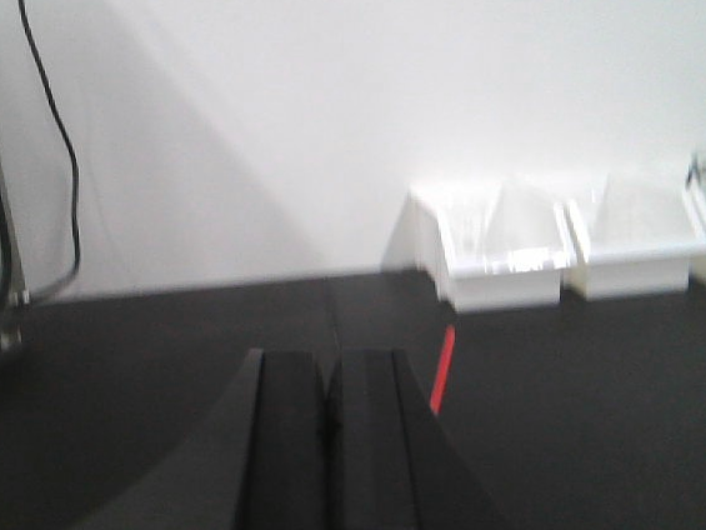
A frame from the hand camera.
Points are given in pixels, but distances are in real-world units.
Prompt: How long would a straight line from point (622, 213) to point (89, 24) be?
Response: 0.789 metres

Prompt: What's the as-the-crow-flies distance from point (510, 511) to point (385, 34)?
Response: 0.665 metres

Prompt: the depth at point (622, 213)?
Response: 0.898 metres

